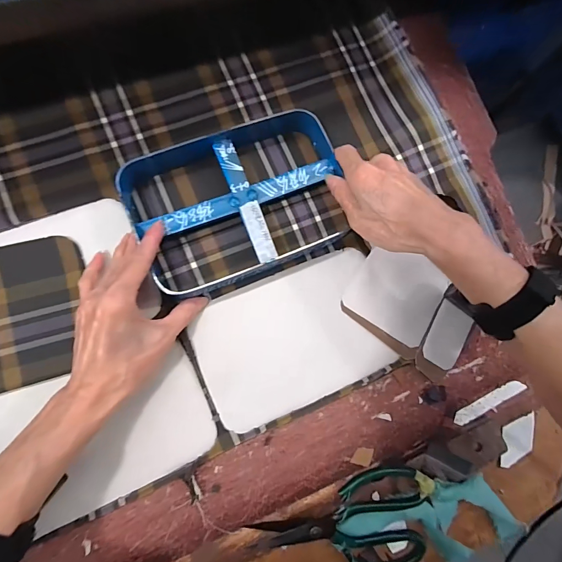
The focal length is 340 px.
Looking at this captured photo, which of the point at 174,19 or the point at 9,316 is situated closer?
the point at 9,316

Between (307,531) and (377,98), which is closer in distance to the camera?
(307,531)

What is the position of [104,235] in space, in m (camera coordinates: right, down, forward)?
(-0.180, -0.046, 0.357)

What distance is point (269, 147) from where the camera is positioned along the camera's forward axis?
1.231ft

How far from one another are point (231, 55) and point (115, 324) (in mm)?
316

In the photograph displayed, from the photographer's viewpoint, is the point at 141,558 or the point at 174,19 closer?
the point at 141,558

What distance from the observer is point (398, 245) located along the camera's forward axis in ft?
0.933

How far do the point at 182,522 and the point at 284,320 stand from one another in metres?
0.206

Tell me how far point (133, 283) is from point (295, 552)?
11.99 inches

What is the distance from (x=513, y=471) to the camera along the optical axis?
363 mm

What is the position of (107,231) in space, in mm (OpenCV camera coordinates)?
(-177, -50, 358)

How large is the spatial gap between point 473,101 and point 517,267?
0.263 metres

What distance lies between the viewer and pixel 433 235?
267 millimetres

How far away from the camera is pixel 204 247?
0.347 metres

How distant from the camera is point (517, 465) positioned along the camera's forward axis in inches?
14.42

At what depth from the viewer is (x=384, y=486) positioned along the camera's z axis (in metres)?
0.344

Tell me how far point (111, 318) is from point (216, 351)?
10.6 cm

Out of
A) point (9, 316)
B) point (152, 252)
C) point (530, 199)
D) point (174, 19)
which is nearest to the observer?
point (152, 252)

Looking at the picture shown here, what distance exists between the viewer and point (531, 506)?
0.360 meters

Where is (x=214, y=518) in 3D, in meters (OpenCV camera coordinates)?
(-0.061, 0.218, 0.308)

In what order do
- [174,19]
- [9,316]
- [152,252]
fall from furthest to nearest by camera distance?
[174,19] > [9,316] > [152,252]

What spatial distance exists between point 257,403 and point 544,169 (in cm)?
171.7

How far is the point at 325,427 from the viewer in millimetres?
332
